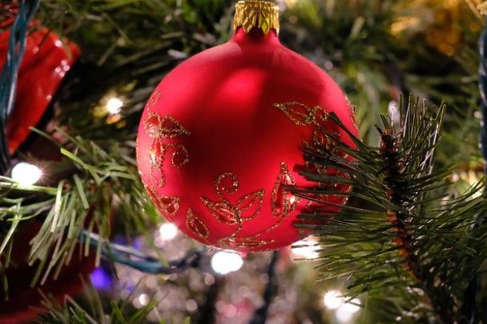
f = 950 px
Lengthwise, the gold ornament cap comes in at around 1.4 centimetres.
